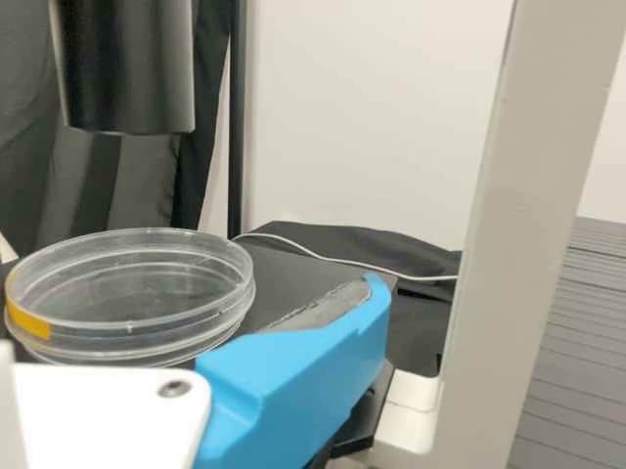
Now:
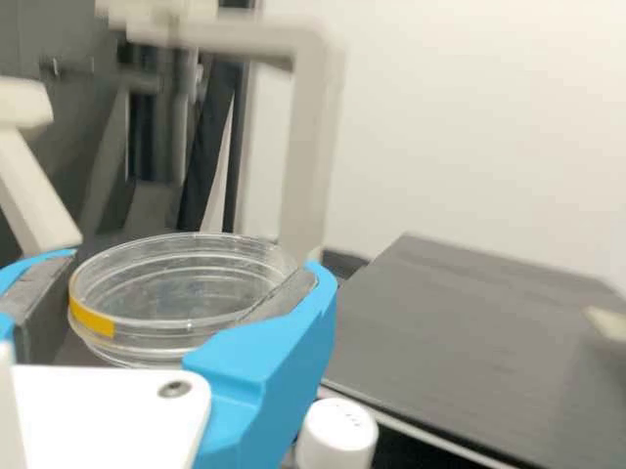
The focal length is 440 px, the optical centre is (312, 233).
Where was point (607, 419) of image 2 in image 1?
out of view
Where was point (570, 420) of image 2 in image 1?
out of view
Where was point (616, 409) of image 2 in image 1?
out of view
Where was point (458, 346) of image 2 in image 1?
out of view
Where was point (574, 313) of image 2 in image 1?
out of view
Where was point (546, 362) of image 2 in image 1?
out of view
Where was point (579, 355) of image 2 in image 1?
out of view
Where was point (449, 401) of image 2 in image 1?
out of view
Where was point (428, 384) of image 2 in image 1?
out of view
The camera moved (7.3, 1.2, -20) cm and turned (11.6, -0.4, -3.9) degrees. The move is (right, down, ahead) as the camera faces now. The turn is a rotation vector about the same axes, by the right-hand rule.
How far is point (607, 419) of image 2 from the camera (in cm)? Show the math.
In image 1: out of view, so can't triangulate
Estimated depth ≈ 30.9 cm
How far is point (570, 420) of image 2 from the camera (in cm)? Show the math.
In image 1: out of view, so can't triangulate
Estimated depth ≈ 30.2 cm
